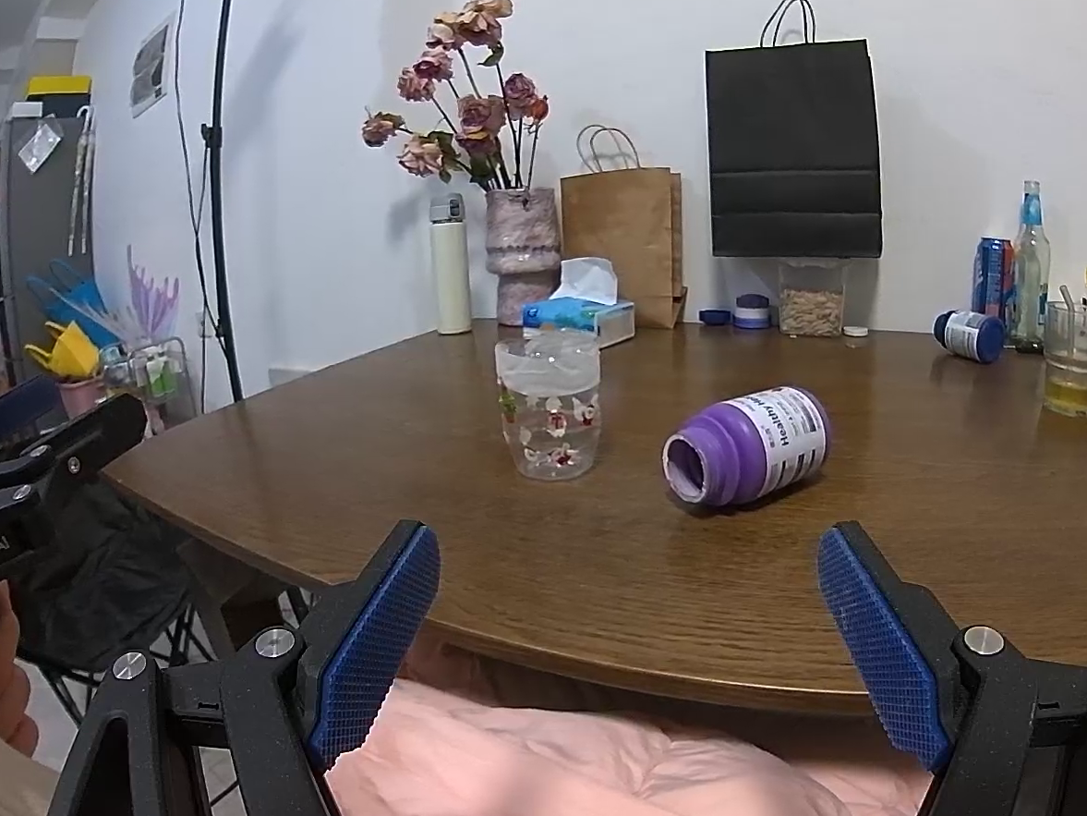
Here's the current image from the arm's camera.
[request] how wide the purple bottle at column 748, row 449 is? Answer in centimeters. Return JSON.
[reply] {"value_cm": 6.2}
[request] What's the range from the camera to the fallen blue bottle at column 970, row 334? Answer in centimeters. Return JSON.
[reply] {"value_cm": 63.7}
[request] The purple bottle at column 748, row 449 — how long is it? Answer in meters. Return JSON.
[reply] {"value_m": 0.107}
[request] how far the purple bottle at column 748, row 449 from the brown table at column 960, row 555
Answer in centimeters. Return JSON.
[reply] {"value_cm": 13.7}
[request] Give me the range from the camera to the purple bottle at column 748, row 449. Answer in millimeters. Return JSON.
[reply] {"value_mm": 309}
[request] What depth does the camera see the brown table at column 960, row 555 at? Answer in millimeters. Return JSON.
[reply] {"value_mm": 258}
